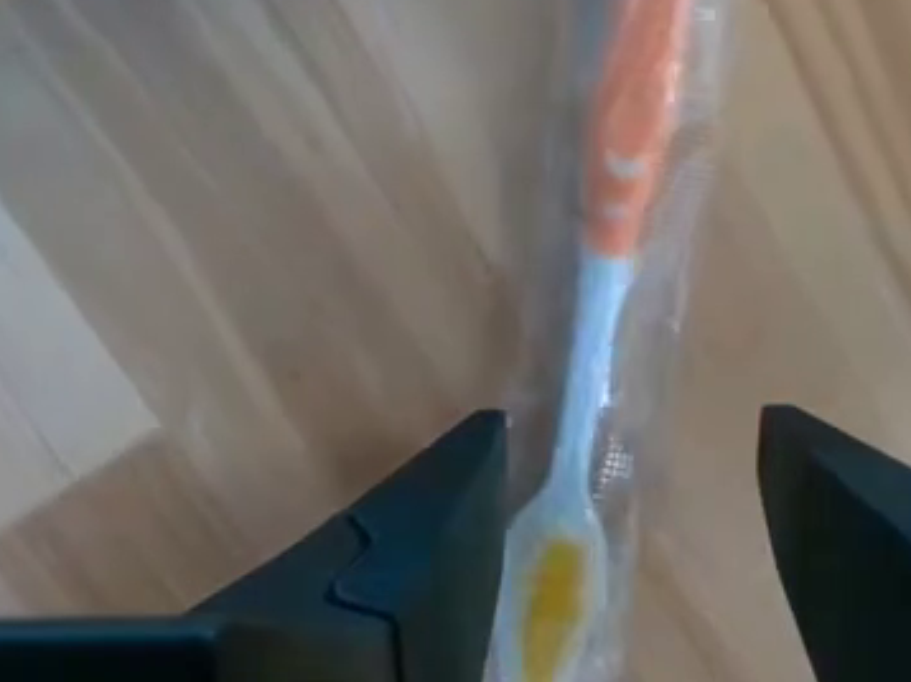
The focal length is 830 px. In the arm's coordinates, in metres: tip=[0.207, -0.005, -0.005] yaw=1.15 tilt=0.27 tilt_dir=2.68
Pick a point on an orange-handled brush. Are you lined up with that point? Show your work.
Orange-handled brush: at (604, 321)
Where the gripper would land: (646, 427)
Error right in the picture ≈ -0.006 m
Error up in the picture ≈ 0.015 m
Picture right, in the arm's axes = (cos(yaw), sin(yaw)) = (cos(1.15), sin(1.15)) = (0.408, 0.913)
Picture up, in the arm's axes = (-sin(yaw), cos(yaw)) = (-0.913, 0.408)
Move = error right × picture right + error up × picture up = -0.006 × (0.408, 0.913) + 0.015 × (-0.913, 0.408) = (-0.016, 0.001) m
Goal = tip + move = (0.207, -0.005) + (-0.016, 0.001) = (0.191, -0.004) m
Length of the move = √((-0.016)² + 0.001²) = 0.016 m
Lined up (within 0.02 m)? 0.016 < 0.02, so yes
